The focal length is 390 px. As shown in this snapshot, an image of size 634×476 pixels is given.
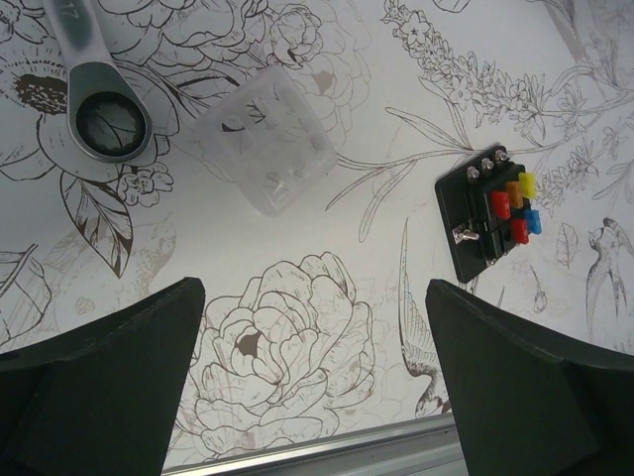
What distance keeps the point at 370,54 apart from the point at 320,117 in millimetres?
50

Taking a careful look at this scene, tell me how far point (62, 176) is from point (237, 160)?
0.256 ft

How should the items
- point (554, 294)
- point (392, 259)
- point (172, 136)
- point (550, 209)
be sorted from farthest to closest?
point (554, 294) > point (550, 209) > point (392, 259) > point (172, 136)

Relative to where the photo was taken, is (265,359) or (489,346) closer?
(489,346)

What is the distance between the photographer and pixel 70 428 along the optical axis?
72 mm

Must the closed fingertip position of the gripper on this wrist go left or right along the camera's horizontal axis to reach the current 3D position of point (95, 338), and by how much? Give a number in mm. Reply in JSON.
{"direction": "left", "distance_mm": 44}

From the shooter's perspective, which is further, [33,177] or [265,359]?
[265,359]

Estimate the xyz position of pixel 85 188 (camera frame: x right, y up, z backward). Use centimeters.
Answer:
(-10.3, 2.2, -17.1)

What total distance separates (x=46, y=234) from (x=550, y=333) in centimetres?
19.1

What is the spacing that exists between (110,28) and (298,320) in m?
0.18

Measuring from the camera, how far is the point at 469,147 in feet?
0.91

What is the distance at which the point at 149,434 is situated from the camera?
104mm

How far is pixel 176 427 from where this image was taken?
0.701 ft

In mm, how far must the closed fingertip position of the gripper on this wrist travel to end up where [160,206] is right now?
86

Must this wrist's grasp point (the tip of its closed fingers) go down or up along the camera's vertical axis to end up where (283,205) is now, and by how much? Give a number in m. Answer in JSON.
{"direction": "up", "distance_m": 0.037}

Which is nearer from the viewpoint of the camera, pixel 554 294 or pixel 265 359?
pixel 265 359

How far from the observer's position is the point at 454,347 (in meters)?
0.12

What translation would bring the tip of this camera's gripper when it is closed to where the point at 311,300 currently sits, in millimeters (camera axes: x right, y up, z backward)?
(3, -20, -89)

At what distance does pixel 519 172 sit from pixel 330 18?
17.1cm

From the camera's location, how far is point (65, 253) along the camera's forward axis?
17.2 centimetres

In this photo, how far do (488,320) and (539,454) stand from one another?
0.03 m

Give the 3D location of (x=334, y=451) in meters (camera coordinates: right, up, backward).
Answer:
(0.012, -0.152, -0.276)

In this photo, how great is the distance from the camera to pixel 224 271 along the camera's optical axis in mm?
209

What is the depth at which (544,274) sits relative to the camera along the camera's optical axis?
0.35 meters

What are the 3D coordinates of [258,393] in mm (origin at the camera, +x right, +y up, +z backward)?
(-36, -93, -234)

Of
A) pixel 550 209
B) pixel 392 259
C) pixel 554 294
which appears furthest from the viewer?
pixel 554 294

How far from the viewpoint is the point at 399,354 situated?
284mm
